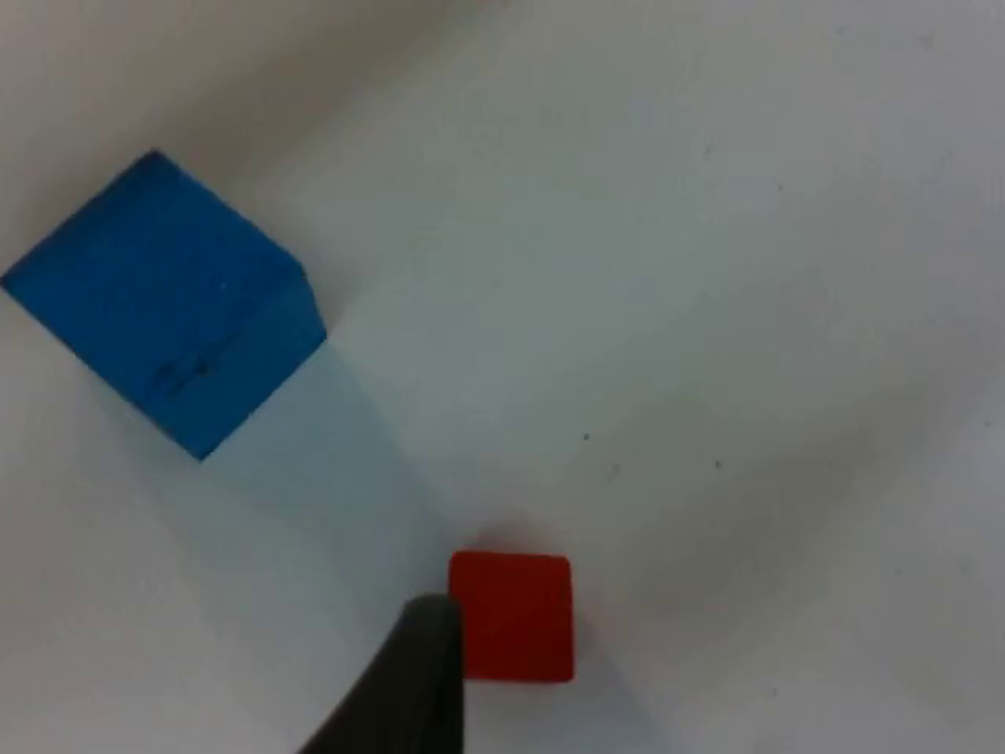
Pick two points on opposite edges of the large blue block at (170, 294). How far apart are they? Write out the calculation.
Real size ≈ 6.5 cm
Endpoints: (78, 211), (276, 389)
Apparent size = √((276 − 78)² + (389 − 211)²) = 266 px
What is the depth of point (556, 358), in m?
0.264
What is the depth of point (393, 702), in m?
0.089
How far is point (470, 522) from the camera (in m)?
0.248
